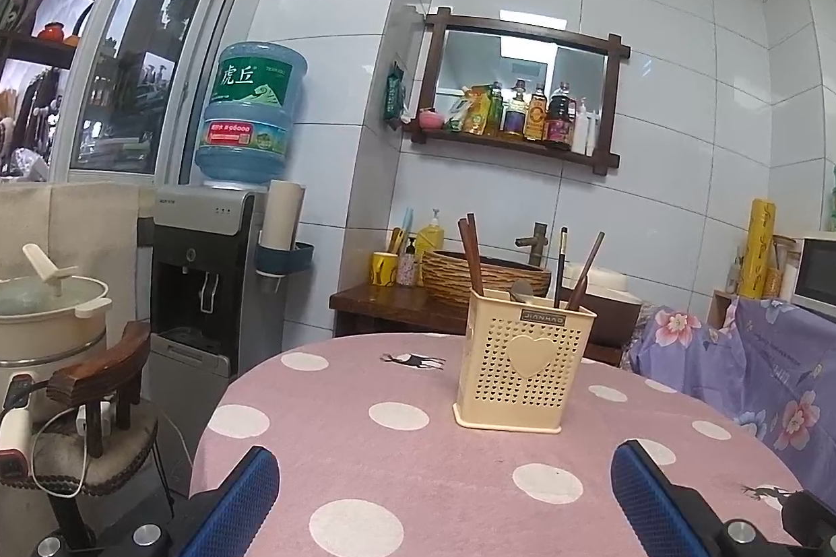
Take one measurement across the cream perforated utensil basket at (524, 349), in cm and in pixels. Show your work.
Real span ≈ 13.8 cm
Opposite edges: (463, 356), (576, 373)
Span in pixels = sqrt((576 - 463)^2 + (373 - 356)^2) = 114 px
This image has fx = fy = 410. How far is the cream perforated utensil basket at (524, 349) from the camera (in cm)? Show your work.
Distance = focal length * real span / span in pixels = 410 * 13.8 / 114 = 49.6 cm
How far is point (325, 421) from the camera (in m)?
0.434
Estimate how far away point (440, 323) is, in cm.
107.3
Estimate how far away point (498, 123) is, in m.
1.307
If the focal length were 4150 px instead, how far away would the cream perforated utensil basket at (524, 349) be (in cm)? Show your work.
Distance = focal length * real span / span in pixels = 4150 * 13.8 / 114 = 502.4 cm
